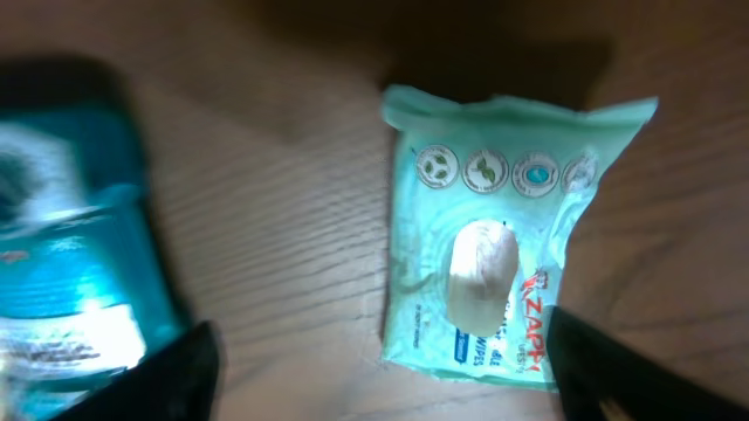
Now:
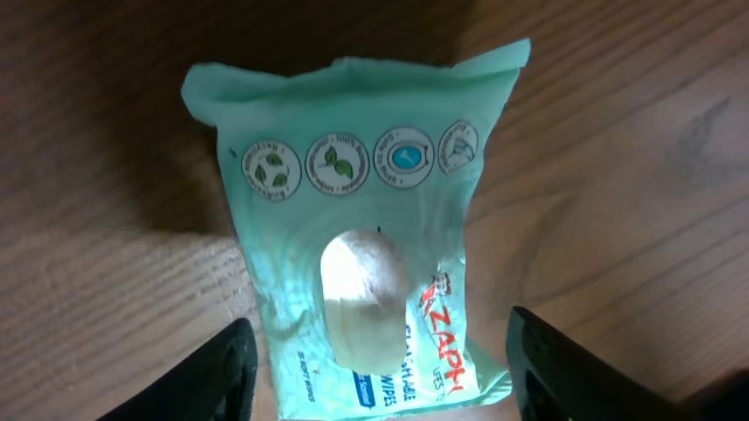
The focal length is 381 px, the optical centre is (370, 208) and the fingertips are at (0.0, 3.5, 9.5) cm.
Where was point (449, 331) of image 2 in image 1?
[539, 318]
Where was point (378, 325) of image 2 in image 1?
[479, 303]
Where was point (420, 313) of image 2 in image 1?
[520, 296]
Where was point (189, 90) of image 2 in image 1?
[387, 105]
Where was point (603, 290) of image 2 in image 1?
[695, 337]
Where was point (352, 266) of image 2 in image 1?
[475, 248]
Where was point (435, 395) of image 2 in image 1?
[516, 367]
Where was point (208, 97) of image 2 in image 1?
[401, 110]
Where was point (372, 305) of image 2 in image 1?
[479, 285]
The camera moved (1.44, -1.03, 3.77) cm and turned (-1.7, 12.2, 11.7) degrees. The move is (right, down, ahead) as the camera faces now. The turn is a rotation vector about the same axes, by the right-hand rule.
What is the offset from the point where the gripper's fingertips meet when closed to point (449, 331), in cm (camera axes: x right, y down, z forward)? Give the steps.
Match in image 1: (539, 318)
Lens distortion: small
Corrected for the turn = (539, 318) rotated by (1.7, -12.2, -11.7) degrees = (465, 273)
Disparity in y = 273 - 331 = -58 px
Pixels from centre = 273 - 208 = 65 px
Depth = (focal length × move down - pixels from centre × move ahead) / disparity = (381 × (-1.03) - 65 × 3.77) / (-58) = (-392.43 - 245.05) / (-58) = -637.48 / (-58) = 11.0 cm
Right of the camera = (x - centre x) × depth / focal length = (449 - 370) × 11.0 / 381 = 2.3 cm
Down from the camera = (y - centre y) × depth / focal length = (331 - 208) × 11.0 / 381 = 3.6 cm
Offset = (right, down, depth) - fingertips = (2.3, 3.6, 11.0) - (0.0, 3.5, 9.5) = (2.3, 0.1, 1.5) cm
Between the fingers? maybe
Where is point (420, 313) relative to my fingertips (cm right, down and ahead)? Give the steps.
Match in image 1: (520, 296)
Lens distortion: small
Corrected for the turn = (520, 296) rotated by (1.7, -12.2, -11.7) degrees = (445, 257)
Disparity in y = 257 - 313 = -56 px
Pixels from centre = 257 - 208 = 49 px
Depth = (focal length × move down - pixels from centre × move ahead) / disparity = (381 × (-1.03) - 49 × 3.77) / (-56) = (-392.43 - 184.73) / (-56) = -577.16 / (-56) = 10.3 cm
Right of the camera = (x - centre x) × depth / focal length = (420 - 370) × 10.3 / 381 = 1.4 cm
Down from the camera = (y - centre y) × depth / focal length = (313 - 208) × 10.3 / 381 = 2.8 cm
Offset = (right, down, depth) - fingertips = (1.4, 2.8, 10.3) - (0.0, 3.5, 9.5) = (1.4, -0.7, 0.8) cm
Between the fingers? maybe
